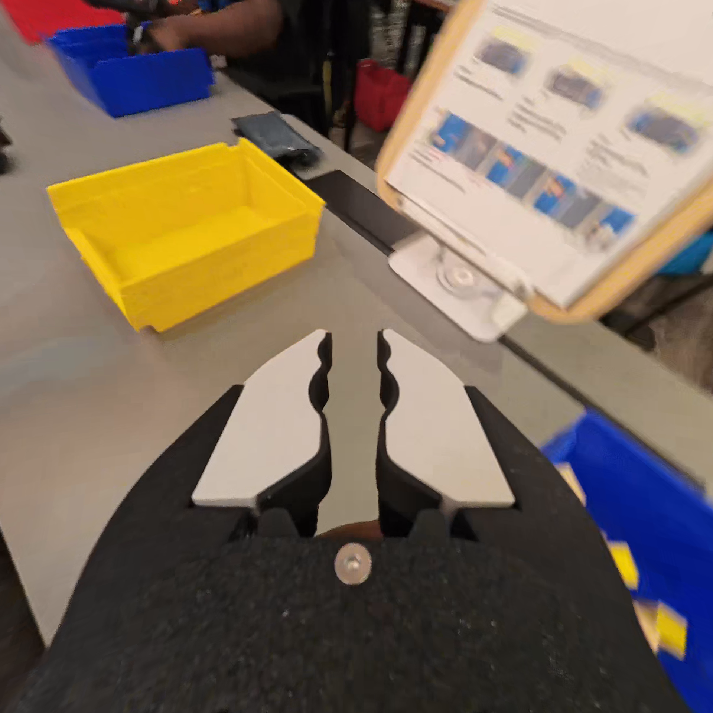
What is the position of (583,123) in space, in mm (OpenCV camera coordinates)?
(223, -229, 294)

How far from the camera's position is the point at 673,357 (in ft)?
4.626

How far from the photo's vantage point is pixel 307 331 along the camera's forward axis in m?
0.434

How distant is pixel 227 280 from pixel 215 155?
231 millimetres

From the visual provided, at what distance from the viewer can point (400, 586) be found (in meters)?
0.047

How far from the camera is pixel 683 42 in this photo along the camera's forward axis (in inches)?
9.86

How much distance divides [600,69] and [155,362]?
567mm

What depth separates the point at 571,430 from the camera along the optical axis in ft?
0.952

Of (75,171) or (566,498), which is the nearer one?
(566,498)

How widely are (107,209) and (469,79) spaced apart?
1.646 feet

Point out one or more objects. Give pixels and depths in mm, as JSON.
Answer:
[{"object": "white stand", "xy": [455, 277], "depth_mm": 515}, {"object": "blue box", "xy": [633, 513], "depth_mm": 311}]

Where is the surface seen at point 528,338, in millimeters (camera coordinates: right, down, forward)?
(274, -29, 475)

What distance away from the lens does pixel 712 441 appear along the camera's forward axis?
0.413m

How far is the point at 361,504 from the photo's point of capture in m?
0.323

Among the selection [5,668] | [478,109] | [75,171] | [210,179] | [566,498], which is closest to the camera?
[566,498]

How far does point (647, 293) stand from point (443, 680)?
2.283m

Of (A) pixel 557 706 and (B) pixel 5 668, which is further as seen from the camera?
(B) pixel 5 668

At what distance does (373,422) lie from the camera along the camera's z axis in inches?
14.71
